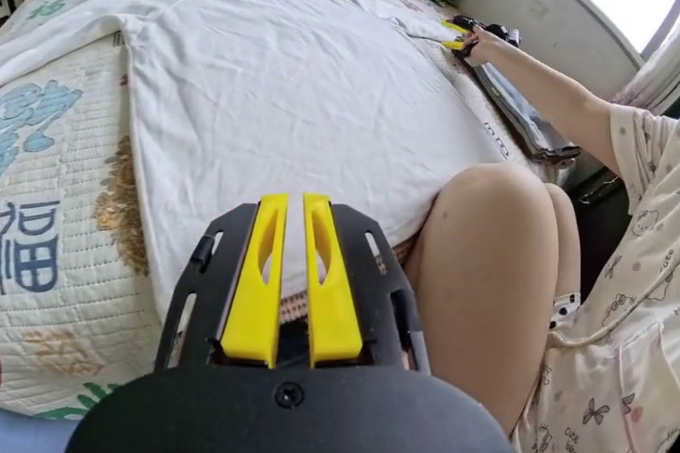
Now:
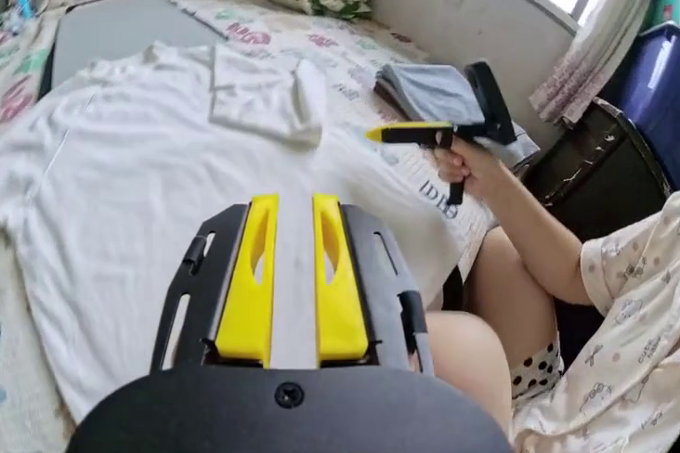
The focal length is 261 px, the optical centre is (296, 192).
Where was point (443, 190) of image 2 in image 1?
[498, 134]
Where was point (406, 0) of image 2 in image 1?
out of view
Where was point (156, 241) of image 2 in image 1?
[268, 60]
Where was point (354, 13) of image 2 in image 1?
out of view
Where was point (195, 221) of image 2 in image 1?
[302, 60]
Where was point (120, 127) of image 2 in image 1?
out of view
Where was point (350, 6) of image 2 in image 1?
out of view
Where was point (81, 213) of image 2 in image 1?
[202, 32]
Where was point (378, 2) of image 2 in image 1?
out of view
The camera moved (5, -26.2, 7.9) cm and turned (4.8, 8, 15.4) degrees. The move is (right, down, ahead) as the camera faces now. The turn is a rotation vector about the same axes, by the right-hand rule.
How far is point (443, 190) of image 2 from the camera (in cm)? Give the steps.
Match in image 1: (498, 134)
Lens distortion: too large to triangulate
Estimated depth: about 69.3 cm
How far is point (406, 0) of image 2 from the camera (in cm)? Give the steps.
Match in image 1: out of view, so can't triangulate
Estimated depth: about 168.1 cm
